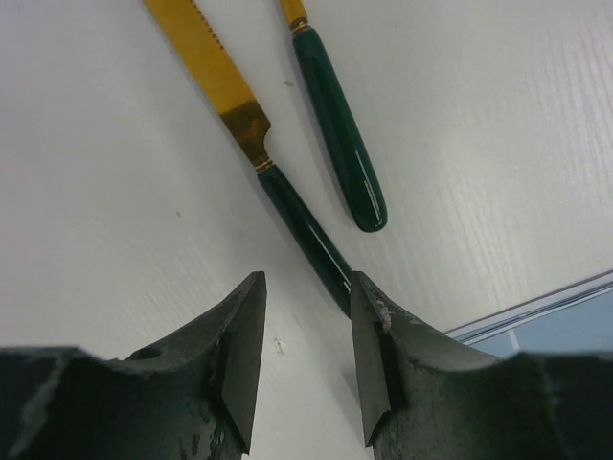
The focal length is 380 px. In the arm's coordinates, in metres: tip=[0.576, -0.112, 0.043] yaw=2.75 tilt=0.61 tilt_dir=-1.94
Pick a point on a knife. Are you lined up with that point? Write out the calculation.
Knife: at (354, 170)
Going straight down, the gripper lands at: (307, 262)
Error right in the image ≈ 0.019 m
Error up in the image ≈ 0.041 m
Image right, in the arm's axes = (cos(yaw), sin(yaw)) = (cos(2.75), sin(2.75)) = (-0.924, 0.382)
Image up, in the arm's axes = (-sin(yaw), cos(yaw)) = (-0.382, -0.924)
Move = error right × image right + error up × image up = 0.019 × (-0.924, 0.382) + 0.041 × (-0.382, -0.924) = (-0.033, -0.031) m
New position = tip + move = (0.576, -0.112) + (-0.033, -0.031) = (0.543, -0.143) m
Length of the move = √((-0.033)² + (-0.031)²) = 0.045 m
Lined up (within 0.02 m)? 0.045 ≥ 0.02, so no
